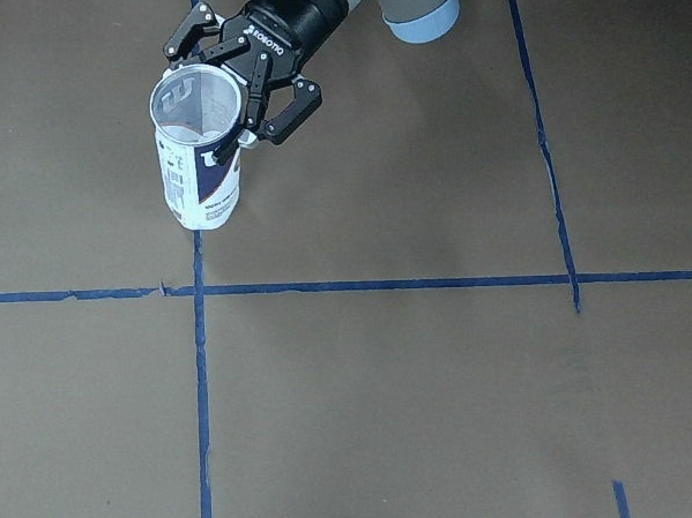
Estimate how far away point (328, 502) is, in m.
0.76
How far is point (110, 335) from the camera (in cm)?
81.0
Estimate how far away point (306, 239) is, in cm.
86.2
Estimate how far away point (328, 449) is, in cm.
77.6
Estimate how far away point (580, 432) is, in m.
0.79
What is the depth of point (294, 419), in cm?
78.7
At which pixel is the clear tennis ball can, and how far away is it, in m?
(195, 106), 0.738 m
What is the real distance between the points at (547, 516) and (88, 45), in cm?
70.9
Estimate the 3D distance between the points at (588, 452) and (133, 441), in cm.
44.5
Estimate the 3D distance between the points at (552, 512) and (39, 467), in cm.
48.9
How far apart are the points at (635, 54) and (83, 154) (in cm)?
67.8
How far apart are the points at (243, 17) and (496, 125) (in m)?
0.38
